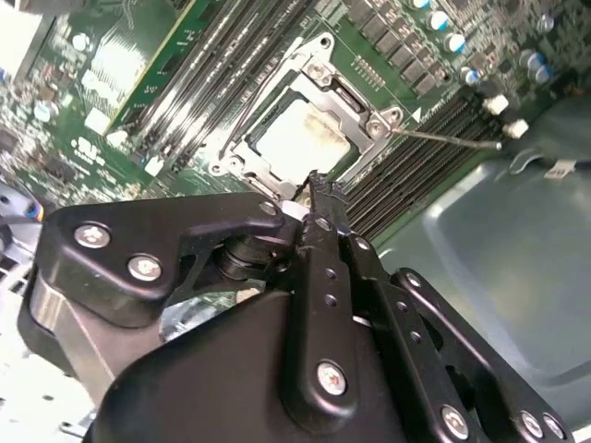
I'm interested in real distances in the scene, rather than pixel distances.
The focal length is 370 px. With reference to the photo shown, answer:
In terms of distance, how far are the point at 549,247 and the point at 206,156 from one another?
18.3 centimetres

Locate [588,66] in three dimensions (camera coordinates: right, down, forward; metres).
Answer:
(0.159, -0.083, 0.195)

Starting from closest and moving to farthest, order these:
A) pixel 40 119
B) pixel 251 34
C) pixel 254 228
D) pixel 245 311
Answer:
pixel 245 311
pixel 254 228
pixel 251 34
pixel 40 119

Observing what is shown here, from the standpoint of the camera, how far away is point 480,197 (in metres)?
0.22

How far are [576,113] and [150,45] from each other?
8.85 inches

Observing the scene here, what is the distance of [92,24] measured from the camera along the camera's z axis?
0.18 m

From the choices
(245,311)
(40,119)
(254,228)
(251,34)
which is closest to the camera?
(245,311)

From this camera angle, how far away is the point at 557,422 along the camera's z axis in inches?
3.31

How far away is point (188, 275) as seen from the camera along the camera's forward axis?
0.09 m

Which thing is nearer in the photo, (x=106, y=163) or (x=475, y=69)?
(x=475, y=69)

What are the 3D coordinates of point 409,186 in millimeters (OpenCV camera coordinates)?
(73, -21, 230)

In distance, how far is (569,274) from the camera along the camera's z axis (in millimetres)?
151

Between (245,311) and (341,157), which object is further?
(341,157)

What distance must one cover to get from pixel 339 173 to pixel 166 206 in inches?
5.84

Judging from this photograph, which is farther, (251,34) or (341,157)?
(341,157)

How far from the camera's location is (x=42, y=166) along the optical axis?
0.720 ft

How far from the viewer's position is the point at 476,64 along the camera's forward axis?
0.19 m

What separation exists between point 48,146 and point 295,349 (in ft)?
0.71

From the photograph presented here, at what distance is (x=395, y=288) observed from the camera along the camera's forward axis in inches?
3.98

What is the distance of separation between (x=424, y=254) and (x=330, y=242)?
0.12 metres

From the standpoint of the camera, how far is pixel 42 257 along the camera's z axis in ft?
0.22

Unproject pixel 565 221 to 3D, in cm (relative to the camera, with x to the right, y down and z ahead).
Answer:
(12.5, 0.1, 16.6)

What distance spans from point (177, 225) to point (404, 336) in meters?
0.06
